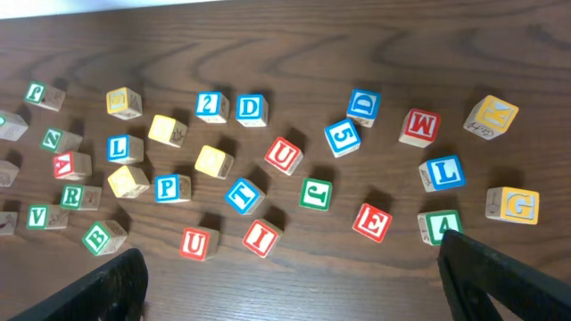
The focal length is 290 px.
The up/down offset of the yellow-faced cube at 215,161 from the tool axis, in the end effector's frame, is 7 cm down.
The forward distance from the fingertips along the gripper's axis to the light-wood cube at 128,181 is 23 cm.
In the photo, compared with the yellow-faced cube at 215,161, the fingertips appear lower.
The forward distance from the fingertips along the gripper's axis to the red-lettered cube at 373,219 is 17 cm.
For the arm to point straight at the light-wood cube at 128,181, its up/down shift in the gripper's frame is 10 cm down.
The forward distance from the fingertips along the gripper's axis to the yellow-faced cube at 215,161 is 23 cm.
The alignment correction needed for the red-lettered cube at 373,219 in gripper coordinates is 9 cm right and 10 cm down.
